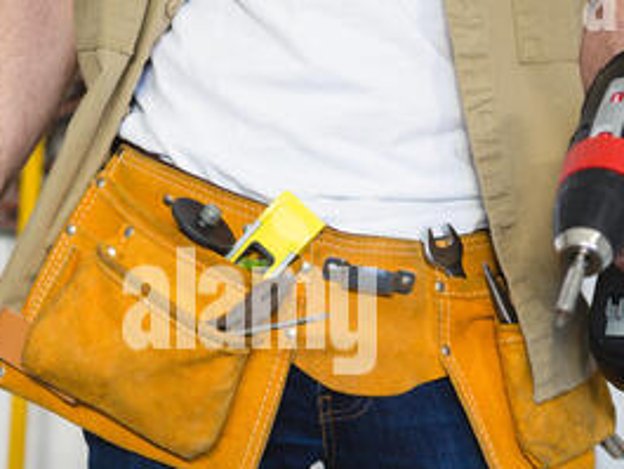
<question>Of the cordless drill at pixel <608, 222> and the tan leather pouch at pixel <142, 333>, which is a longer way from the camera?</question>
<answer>tan leather pouch</answer>
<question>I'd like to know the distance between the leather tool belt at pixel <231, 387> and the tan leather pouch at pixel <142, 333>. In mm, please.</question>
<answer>73</answer>
